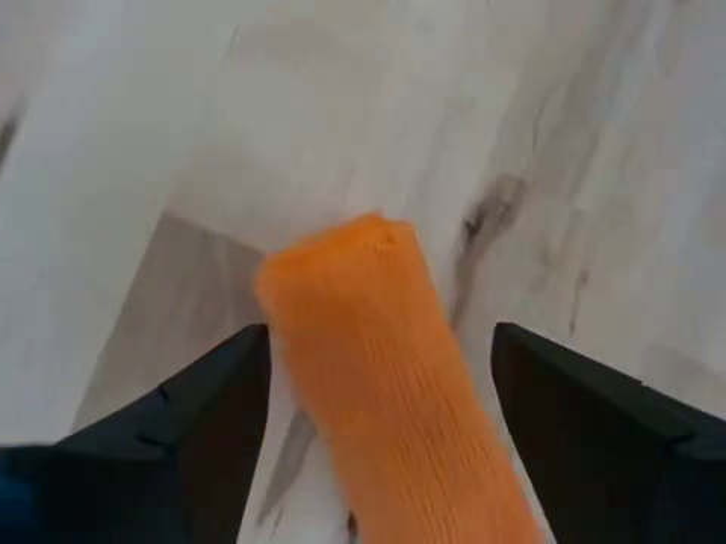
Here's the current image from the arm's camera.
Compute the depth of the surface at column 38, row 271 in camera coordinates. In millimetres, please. About 136 mm.
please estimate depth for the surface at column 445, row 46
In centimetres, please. It's roughly 16.3 cm from the lens.
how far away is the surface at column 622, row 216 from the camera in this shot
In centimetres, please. 18.4 cm.
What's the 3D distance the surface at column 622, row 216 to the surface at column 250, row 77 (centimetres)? Roughly 13.9 cm.
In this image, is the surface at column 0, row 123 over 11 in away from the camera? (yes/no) No.
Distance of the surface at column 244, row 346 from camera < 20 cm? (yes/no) Yes.
